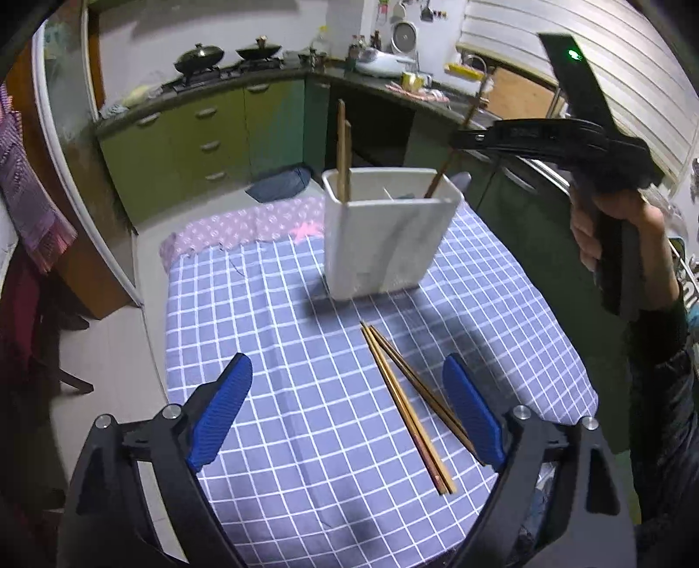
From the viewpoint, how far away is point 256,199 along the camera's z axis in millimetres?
1629

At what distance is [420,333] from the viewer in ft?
1.10

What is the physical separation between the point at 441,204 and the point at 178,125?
1.52 metres

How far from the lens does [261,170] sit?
165.6cm

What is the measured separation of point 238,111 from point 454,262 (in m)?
1.50

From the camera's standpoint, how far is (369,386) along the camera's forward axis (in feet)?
0.95

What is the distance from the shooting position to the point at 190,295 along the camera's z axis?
1.110 feet

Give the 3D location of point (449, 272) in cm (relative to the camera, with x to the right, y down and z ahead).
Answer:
(16.4, -2.4, 40.9)

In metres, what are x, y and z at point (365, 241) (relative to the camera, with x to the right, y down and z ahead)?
(0.020, -0.047, 0.275)

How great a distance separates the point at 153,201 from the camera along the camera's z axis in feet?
4.24

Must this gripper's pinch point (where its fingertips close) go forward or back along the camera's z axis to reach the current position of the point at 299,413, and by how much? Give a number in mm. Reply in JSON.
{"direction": "forward", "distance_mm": 133}

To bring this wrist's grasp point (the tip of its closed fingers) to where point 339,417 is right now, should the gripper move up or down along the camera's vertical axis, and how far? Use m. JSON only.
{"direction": "down", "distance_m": 0.106}

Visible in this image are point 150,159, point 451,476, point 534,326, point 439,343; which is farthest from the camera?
point 150,159

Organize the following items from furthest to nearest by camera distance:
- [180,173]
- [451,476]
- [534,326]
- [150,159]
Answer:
1. [180,173]
2. [150,159]
3. [534,326]
4. [451,476]

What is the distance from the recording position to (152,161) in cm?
109.8

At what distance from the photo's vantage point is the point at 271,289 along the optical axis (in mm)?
358

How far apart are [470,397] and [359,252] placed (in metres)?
0.22

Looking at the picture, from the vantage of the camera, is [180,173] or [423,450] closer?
[423,450]

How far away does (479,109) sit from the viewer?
39.19 inches

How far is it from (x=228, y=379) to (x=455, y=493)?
283mm

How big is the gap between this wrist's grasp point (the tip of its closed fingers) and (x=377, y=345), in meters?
0.19

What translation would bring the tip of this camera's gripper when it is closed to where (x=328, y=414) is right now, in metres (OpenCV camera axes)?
(-0.019, 0.102, 0.136)

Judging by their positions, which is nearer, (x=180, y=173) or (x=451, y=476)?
(x=451, y=476)

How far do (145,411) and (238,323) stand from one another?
3.169ft

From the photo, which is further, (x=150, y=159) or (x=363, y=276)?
(x=150, y=159)

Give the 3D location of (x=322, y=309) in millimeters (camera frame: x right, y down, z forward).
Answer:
(-31, 29, 346)

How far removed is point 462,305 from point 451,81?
1451mm
